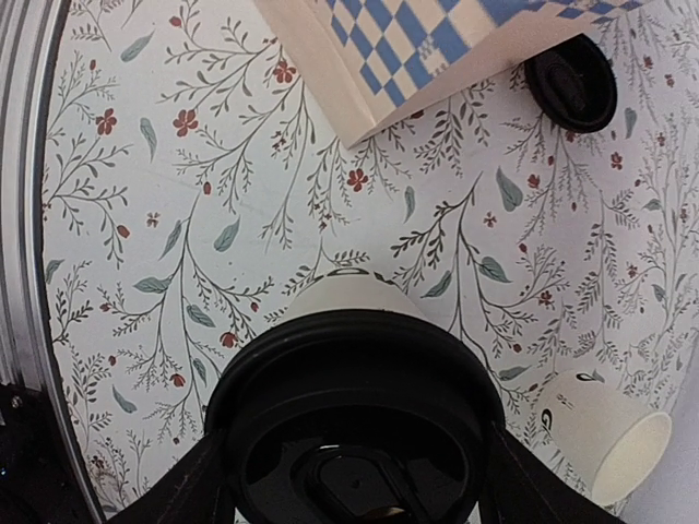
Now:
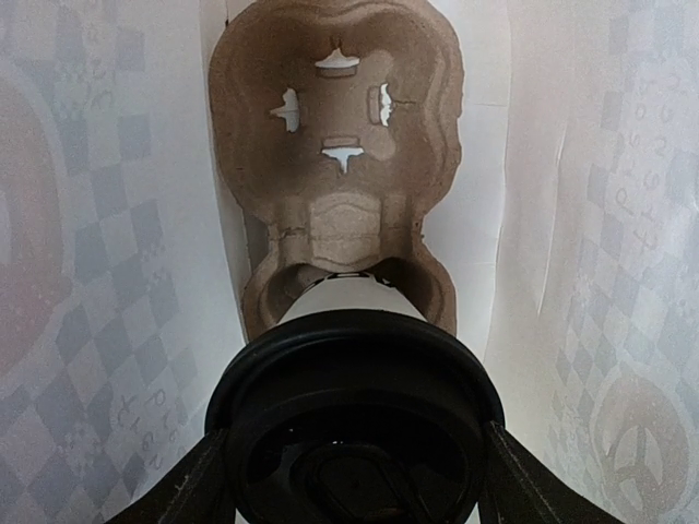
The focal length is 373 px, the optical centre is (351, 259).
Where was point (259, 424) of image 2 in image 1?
on the gripper
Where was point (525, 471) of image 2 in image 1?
on the gripper
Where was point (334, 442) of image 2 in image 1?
moved
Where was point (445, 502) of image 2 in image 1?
on the gripper
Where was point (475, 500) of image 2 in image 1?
on the gripper
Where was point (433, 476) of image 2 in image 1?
on the gripper
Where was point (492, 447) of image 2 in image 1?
on the gripper
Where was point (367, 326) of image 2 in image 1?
on the gripper
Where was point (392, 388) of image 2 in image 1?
on the gripper
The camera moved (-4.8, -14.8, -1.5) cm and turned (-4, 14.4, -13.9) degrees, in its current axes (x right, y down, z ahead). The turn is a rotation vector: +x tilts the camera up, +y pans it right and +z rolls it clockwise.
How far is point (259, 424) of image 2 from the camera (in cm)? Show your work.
Same point in image 1: it moves with the camera, so can't triangulate
Depth ≈ 7.2 cm
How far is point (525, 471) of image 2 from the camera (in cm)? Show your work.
Same point in image 1: it moves with the camera, so can't triangulate
Depth ≈ 6.1 cm
